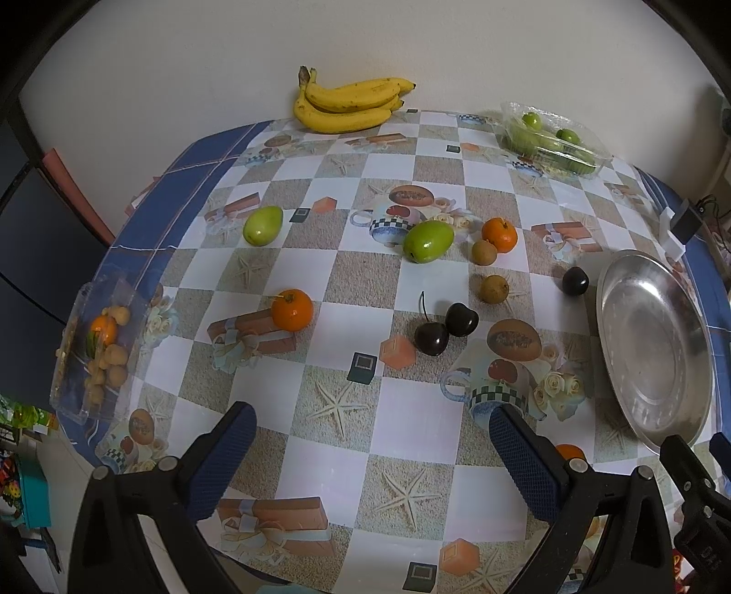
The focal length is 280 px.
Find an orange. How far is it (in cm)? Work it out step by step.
Location: (293, 304)
Opposite edges: (271, 310), (313, 310)
Span in pixels = 313 - 271 = 42 px
Physical span ≈ 3.6 cm
Depth = focal length · physical span / span in pixels = 280 · 3.6 / 42 = 24.0 cm
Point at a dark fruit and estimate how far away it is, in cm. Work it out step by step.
Location: (460, 320)
Opposite edges: (446, 312), (473, 330)
Span in pixels = √((473 - 446)² + (330 - 312)²) = 32 px
Physical span ≈ 2.6 cm
Depth = focal length · physical span / span in pixels = 280 · 2.6 / 32 = 22.8 cm
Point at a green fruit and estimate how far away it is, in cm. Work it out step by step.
Location: (430, 238)
Opposite edges: (414, 227), (442, 255)
Span in pixels = √((442 - 414)² + (255 - 227)²) = 40 px
Physical span ≈ 3.6 cm
Depth = focal length · physical span / span in pixels = 280 · 3.6 / 40 = 25.2 cm
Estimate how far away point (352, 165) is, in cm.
34.6
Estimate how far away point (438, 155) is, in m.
0.341
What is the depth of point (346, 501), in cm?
18.1
